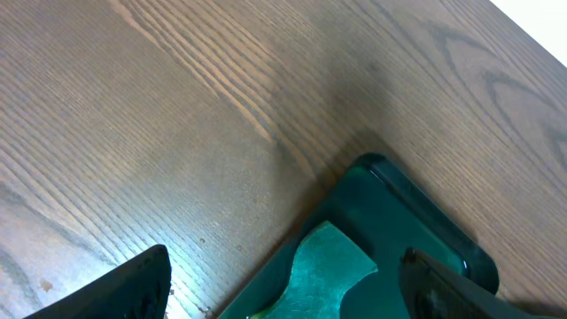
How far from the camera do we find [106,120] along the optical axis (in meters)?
0.280

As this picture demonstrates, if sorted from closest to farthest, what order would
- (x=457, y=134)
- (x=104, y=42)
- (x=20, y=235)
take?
(x=20, y=235), (x=104, y=42), (x=457, y=134)

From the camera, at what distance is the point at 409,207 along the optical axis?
0.309 metres

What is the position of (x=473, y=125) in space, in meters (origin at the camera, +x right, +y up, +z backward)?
(0.229, 0.042, -0.350)

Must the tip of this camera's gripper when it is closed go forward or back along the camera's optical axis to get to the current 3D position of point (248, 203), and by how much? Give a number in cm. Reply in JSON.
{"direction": "forward", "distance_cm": 19.4}

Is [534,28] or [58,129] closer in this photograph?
[58,129]

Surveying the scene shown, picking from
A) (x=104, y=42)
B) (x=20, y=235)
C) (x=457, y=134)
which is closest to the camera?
(x=20, y=235)

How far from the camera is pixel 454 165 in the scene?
33.6 cm

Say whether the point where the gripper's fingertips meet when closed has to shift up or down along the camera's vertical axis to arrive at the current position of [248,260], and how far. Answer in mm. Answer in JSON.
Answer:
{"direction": "down", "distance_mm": 65}

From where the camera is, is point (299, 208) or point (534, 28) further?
point (534, 28)

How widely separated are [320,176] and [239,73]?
0.141 m

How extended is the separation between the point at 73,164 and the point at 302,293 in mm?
245

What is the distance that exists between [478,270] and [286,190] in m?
0.216

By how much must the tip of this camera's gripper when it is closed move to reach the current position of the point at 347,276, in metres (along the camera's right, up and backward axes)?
(0.058, -0.074, -0.170)

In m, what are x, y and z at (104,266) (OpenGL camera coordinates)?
(-0.165, -0.097, -0.259)

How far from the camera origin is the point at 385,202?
30.9 cm

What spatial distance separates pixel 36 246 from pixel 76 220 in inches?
1.47

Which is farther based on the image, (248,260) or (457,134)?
(457,134)

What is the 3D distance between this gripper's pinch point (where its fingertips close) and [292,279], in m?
0.183

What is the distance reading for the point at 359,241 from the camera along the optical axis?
0.298 m

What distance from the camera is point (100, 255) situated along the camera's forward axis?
0.259 metres

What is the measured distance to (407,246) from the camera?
0.305 metres

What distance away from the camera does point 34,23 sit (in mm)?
284

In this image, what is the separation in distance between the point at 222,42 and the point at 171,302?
26.7 centimetres

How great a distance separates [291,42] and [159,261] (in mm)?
294

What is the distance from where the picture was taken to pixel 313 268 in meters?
0.262

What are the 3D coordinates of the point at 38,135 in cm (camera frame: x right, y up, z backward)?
(-23.3, 2.3, -26.8)
